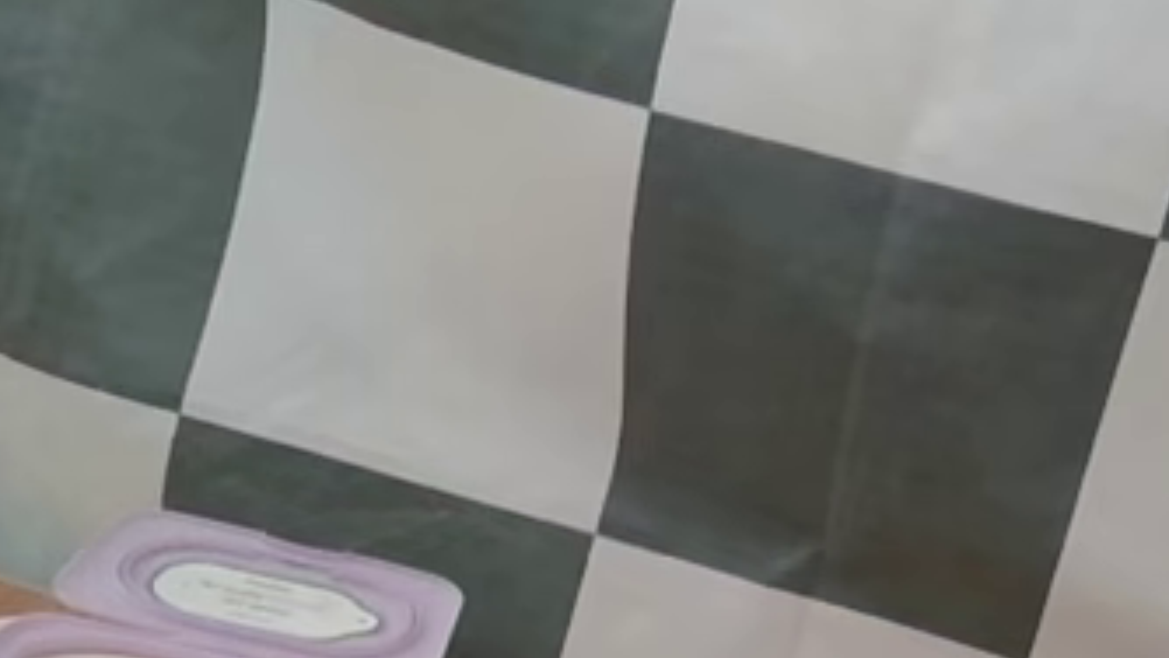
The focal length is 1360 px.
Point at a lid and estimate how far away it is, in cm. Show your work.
Position in the image: (166, 572)
Edges: (82, 553), (450, 640)
Size in the image = √((450 − 82)² + (640 − 553)²) = 378 px
Actual size ≈ 10.9 cm
Distance from the camera = focal length × actual size / size in the image = 1360 × 10.9 / 378 = 39.2 cm
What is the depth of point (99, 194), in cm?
48.0
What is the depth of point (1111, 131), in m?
0.387
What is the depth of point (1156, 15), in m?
0.379
